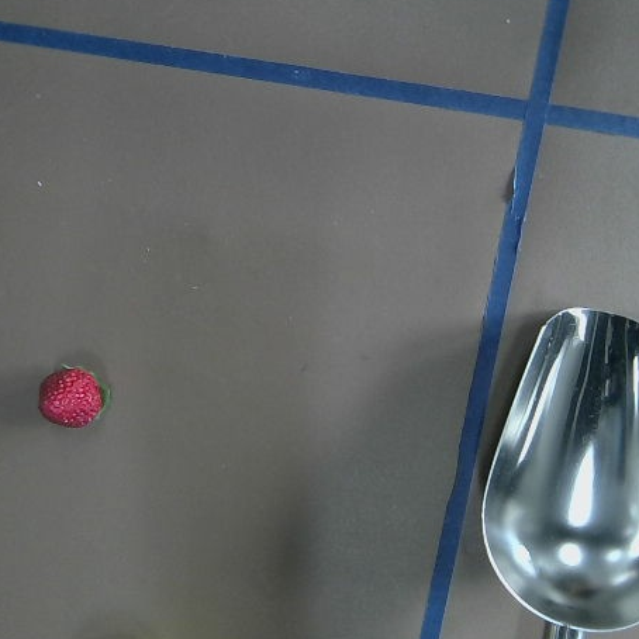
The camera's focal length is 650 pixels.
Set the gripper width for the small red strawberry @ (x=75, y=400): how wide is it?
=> Approx. 3.1 centimetres.
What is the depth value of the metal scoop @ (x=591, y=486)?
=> Approx. 31.5 centimetres.
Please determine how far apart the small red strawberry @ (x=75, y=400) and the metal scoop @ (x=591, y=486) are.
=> Approx. 26.2 centimetres.
